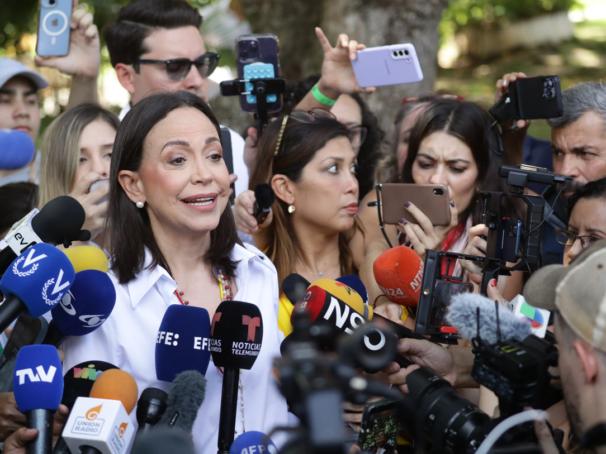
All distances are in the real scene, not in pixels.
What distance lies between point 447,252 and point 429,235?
0.89 meters

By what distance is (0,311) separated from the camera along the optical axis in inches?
86.1

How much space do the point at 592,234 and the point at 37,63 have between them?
144 inches

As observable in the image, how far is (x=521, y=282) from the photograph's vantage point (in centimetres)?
351

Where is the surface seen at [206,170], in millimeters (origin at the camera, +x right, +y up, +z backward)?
(-423, 247, -2831)

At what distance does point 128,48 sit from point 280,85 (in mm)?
1213

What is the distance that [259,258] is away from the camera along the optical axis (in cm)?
306

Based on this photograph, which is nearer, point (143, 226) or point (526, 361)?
point (526, 361)

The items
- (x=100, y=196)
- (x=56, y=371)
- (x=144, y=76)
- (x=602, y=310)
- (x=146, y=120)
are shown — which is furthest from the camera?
(x=144, y=76)

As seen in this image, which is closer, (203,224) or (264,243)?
(203,224)

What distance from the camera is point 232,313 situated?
243cm

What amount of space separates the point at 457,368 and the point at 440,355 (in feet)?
0.47

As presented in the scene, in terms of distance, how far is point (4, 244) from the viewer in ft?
9.39

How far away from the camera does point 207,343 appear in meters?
2.47

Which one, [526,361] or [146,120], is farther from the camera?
[146,120]

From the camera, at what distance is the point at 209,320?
2644 millimetres

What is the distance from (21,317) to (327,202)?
1.85 metres

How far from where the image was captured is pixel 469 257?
111 inches

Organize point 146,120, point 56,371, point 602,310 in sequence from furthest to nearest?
point 146,120 → point 56,371 → point 602,310

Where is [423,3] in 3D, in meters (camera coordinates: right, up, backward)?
(1.18, 2.19, -6.35)

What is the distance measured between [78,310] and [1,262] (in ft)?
1.36

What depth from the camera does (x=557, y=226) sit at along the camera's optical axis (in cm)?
383

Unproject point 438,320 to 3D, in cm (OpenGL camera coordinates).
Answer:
(56, -39, -269)
